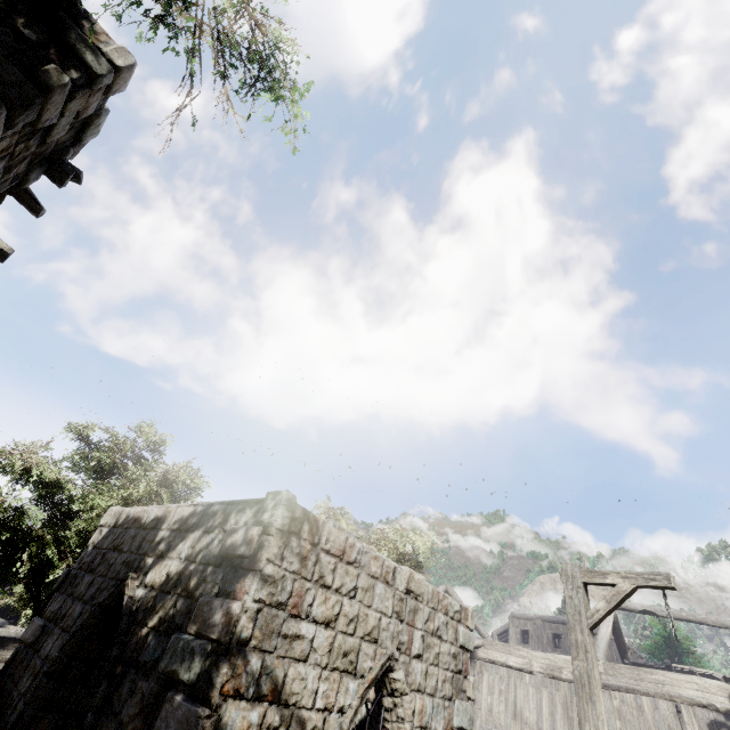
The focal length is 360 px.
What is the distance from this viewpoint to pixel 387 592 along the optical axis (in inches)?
239

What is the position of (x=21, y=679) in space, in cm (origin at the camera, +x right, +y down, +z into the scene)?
(-561, 513, 596)

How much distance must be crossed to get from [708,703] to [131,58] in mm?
21912

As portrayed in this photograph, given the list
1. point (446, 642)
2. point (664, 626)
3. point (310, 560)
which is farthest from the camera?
point (664, 626)

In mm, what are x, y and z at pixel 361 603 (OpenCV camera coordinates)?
(-60, 3619, 5527)

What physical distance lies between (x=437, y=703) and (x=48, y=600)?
1165cm

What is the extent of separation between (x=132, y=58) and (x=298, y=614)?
7.42 metres

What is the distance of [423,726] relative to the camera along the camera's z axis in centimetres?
595

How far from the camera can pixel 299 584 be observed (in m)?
4.76

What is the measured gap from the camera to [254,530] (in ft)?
15.6

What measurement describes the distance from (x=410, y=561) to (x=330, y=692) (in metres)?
10.1

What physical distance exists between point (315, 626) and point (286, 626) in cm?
50

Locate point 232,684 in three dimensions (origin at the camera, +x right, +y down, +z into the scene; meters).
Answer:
(-1.39, 3.34, 3.81)

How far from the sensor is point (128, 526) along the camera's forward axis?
282 inches

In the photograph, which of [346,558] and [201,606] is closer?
[201,606]

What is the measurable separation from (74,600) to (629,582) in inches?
369

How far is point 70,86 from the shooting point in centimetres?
399

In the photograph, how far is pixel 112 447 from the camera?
40.5 feet

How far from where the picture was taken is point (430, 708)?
20.3 feet

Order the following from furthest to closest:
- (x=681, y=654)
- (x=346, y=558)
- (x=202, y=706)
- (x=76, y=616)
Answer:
(x=681, y=654)
(x=76, y=616)
(x=346, y=558)
(x=202, y=706)

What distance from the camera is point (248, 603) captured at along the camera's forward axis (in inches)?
164

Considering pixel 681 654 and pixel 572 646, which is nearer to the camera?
pixel 572 646

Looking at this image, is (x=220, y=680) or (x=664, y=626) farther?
(x=664, y=626)
